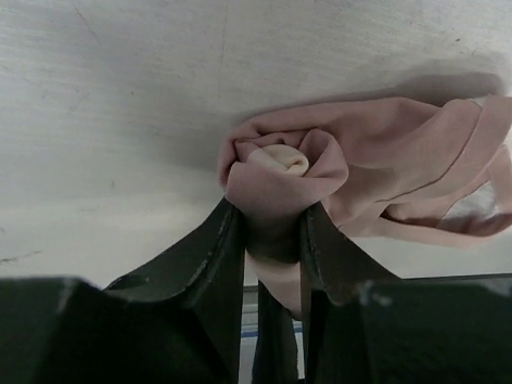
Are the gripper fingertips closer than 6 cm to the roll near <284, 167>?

yes

